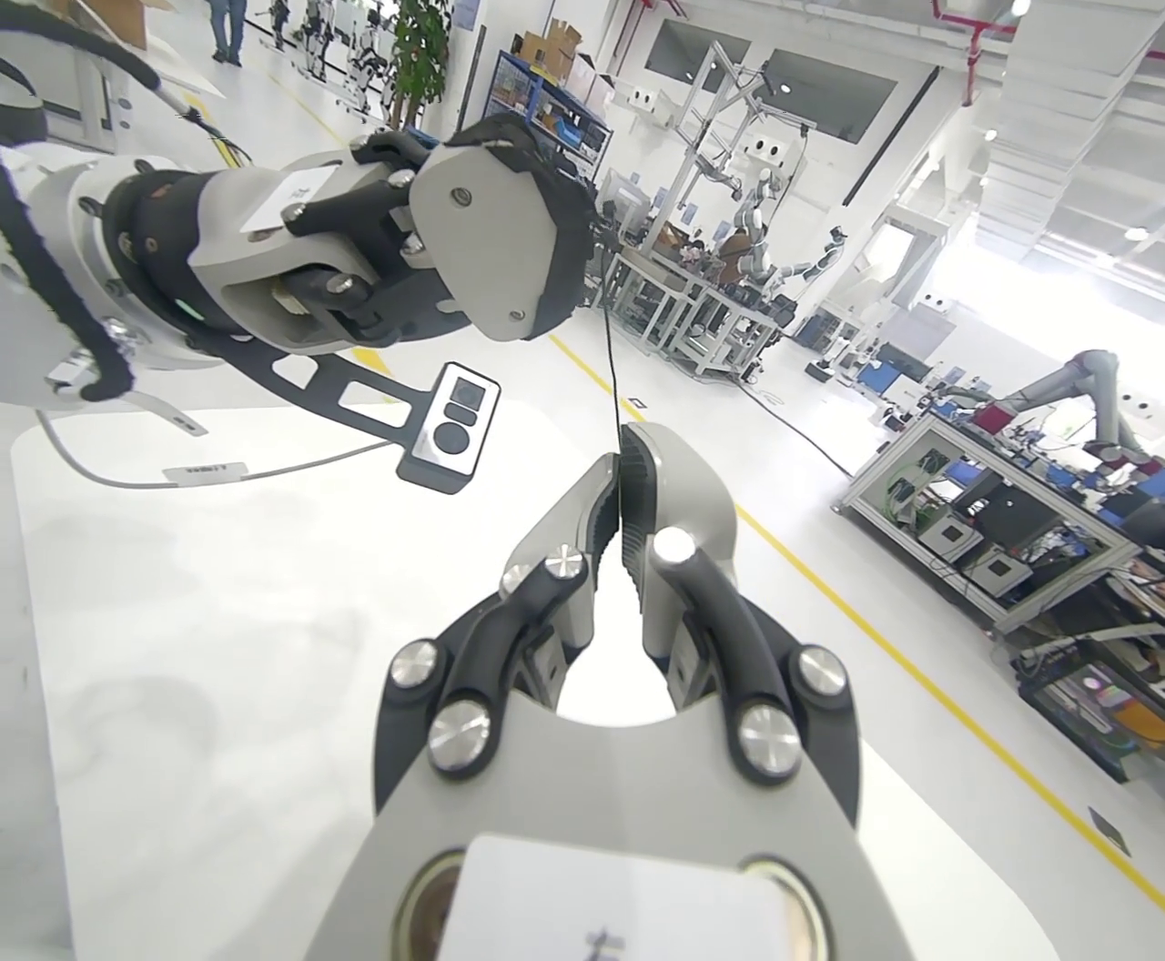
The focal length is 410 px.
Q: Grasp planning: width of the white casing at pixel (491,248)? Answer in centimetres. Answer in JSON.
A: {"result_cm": 3.8}
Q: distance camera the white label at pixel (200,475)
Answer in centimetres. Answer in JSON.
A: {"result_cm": 20.4}
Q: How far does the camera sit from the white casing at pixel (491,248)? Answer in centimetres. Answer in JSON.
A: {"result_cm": 12.4}
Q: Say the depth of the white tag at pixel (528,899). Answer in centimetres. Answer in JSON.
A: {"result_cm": 4.4}
